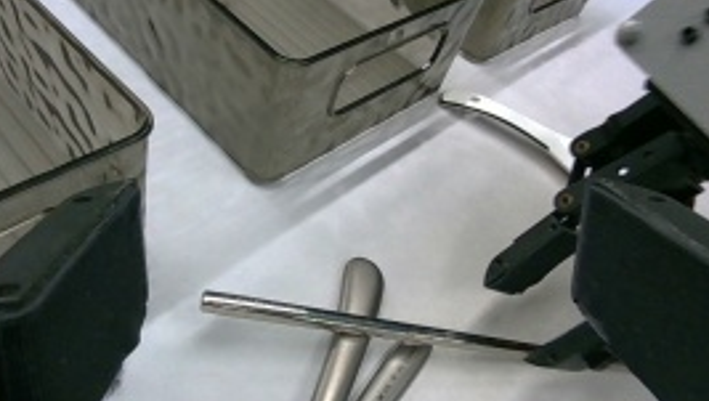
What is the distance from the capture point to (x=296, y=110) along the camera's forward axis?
242mm

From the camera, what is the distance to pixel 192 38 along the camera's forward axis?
25.4cm

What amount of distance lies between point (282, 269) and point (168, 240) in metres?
0.05

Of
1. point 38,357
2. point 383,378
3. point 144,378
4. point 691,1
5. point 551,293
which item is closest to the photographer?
point 38,357

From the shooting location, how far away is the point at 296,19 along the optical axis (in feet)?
1.20

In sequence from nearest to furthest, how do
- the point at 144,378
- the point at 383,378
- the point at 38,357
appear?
the point at 38,357, the point at 144,378, the point at 383,378

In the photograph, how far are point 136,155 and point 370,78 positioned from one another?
155 millimetres

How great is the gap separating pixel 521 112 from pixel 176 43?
216mm

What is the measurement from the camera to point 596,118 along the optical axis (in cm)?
38.5

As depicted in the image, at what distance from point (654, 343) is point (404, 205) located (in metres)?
0.21

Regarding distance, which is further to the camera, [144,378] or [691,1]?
[144,378]

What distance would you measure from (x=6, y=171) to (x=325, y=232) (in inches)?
5.61

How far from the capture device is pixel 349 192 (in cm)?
28.8

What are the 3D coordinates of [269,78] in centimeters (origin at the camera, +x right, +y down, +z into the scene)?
(-3.4, -4.9, 22.7)

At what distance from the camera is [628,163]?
0.21 m

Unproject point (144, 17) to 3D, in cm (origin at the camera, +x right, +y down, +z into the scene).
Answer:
(-10.4, -9.1, 27.4)

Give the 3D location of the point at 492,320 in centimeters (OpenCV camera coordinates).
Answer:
(6.0, 5.2, 26.2)

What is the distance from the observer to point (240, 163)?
0.27 m

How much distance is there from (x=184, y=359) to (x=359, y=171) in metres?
0.13

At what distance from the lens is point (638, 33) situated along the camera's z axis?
17.2 centimetres

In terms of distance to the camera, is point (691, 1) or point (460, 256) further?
point (460, 256)

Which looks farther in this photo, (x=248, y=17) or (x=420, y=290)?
(x=248, y=17)

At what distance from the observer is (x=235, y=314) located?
0.721 feet
